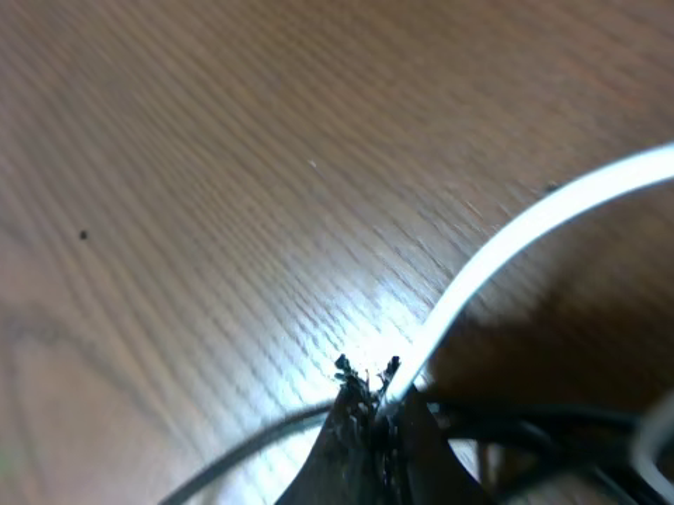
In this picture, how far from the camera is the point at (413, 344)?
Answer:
114 mm
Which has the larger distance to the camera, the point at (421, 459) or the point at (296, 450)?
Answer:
the point at (296, 450)
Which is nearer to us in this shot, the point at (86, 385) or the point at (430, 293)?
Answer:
the point at (430, 293)
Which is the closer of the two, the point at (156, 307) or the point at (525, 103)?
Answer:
the point at (525, 103)
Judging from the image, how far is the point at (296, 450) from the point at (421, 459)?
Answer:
77 mm
